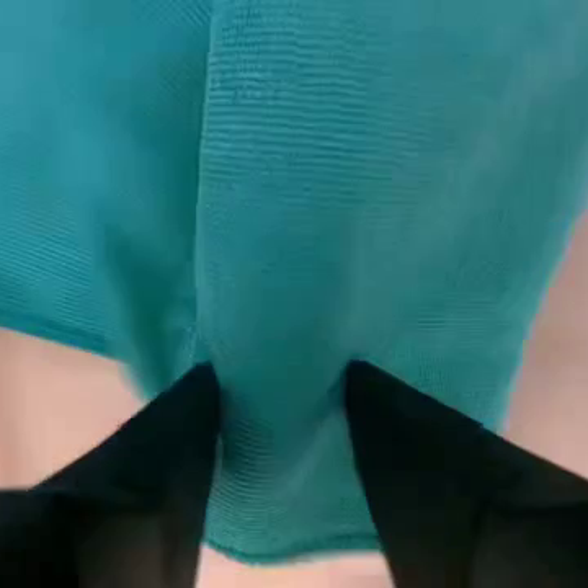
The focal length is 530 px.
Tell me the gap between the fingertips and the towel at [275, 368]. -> That's about 0.9cm.
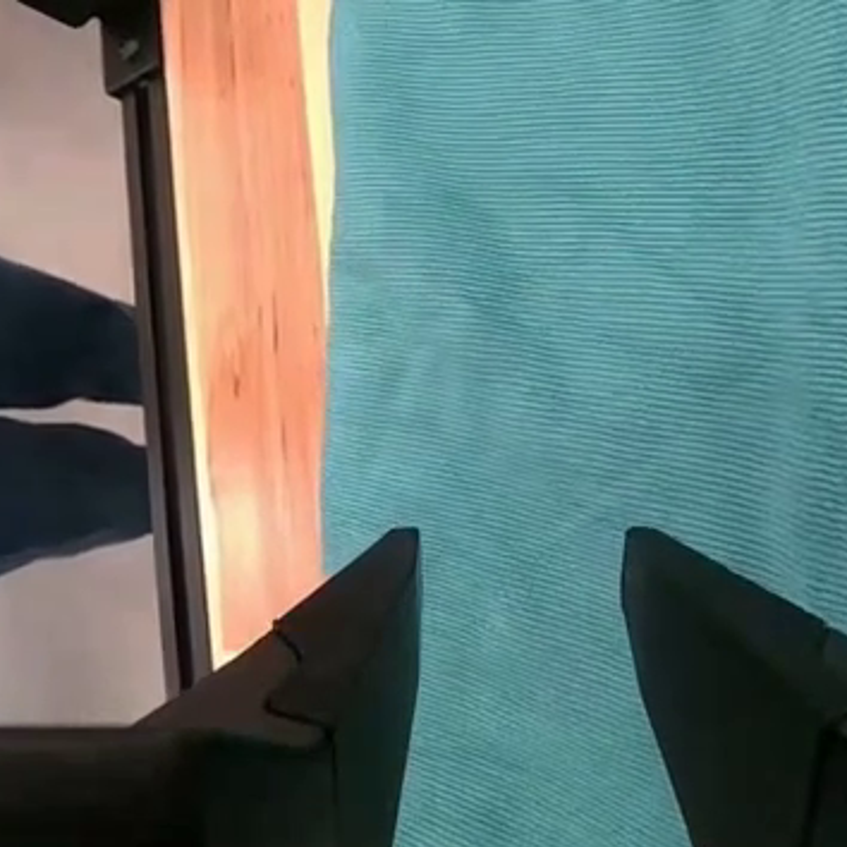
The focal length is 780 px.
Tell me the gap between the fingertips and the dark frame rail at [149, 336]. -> That's about 16.0cm.
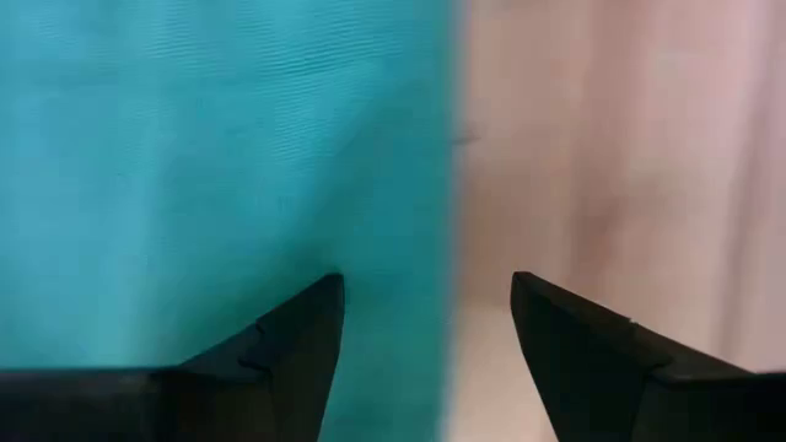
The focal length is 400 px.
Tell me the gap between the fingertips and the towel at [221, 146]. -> That's about 7.7cm.
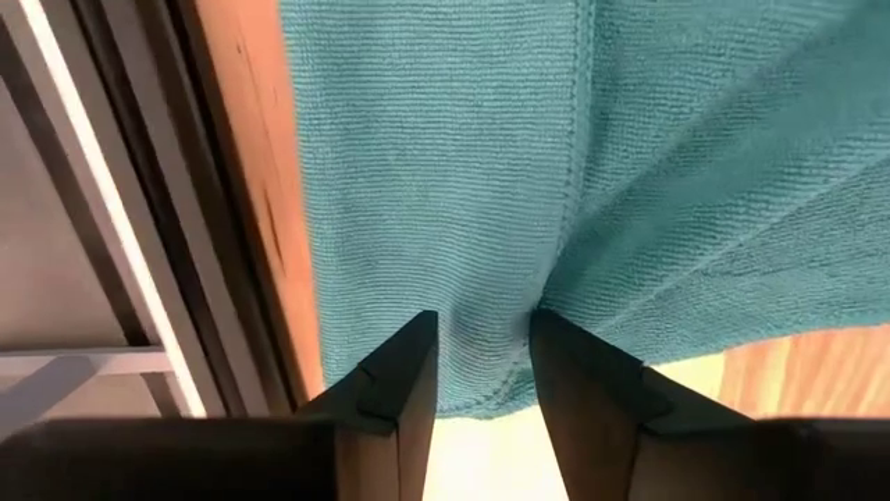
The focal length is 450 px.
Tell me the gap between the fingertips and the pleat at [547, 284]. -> That's about 1.9cm.
